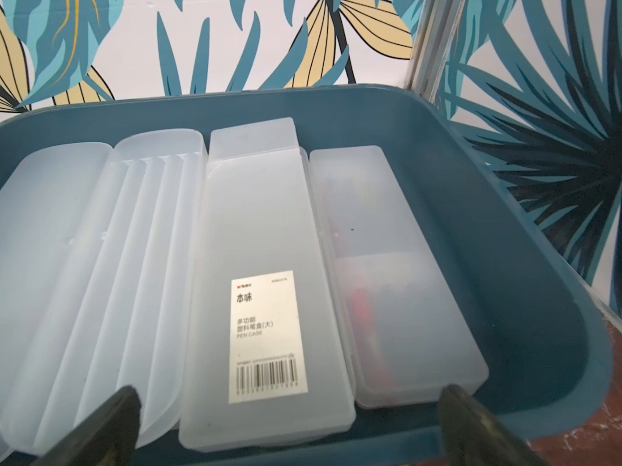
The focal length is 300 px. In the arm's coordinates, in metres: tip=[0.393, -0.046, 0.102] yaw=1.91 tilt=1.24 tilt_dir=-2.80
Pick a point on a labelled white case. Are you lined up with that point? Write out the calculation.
Labelled white case: at (259, 265)
Going straight down, the gripper lands at: (289, 427)
Gap right in the image ≈ -0.016 m
Gap up in the image ≈ 0.071 m
Image right, in the arm's axes = (cos(yaw), sin(yaw)) = (cos(1.91), sin(1.91)) = (-0.333, 0.943)
Image up, in the arm's axes = (-sin(yaw), cos(yaw)) = (-0.943, -0.333)
Move = gap right · image right + gap up · image up = -0.016 · (-0.333, 0.943) + 0.071 · (-0.943, -0.333) = (-0.062, -0.039) m
Goal = tip + move = (0.393, -0.046) + (-0.062, -0.039) = (0.331, -0.085) m
Length of the move = √((-0.062)² + (-0.039)²) = 0.073 m
Lined up (within 0.02 m)? 0.073 ≥ 0.02, so no
